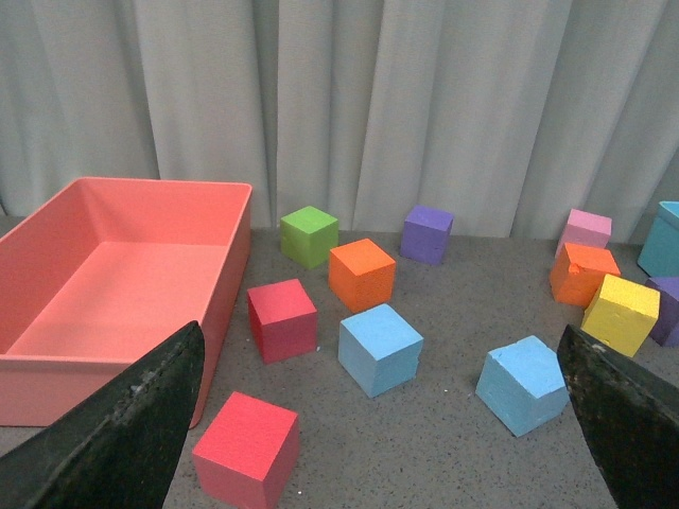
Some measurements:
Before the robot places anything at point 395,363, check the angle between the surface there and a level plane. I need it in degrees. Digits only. 88
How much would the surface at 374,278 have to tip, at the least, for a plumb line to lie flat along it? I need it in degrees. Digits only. 0
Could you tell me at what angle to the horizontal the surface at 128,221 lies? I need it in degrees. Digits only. 89
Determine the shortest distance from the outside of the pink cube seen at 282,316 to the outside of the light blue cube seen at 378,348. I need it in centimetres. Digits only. 3
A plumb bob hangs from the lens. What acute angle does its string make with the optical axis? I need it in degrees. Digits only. 58
